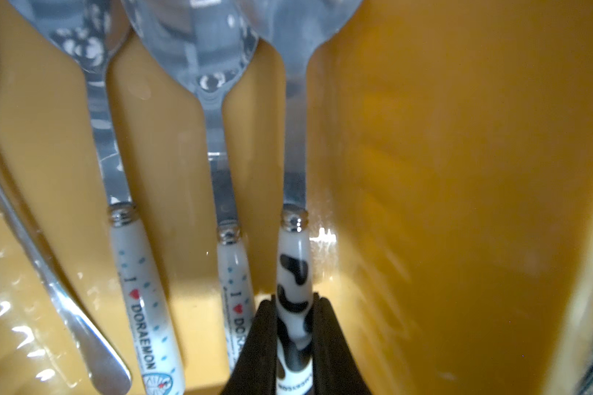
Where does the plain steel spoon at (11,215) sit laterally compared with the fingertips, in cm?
9 cm left.

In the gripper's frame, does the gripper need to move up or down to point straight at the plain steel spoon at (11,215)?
Up.

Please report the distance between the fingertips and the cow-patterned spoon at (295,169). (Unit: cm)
5 cm.

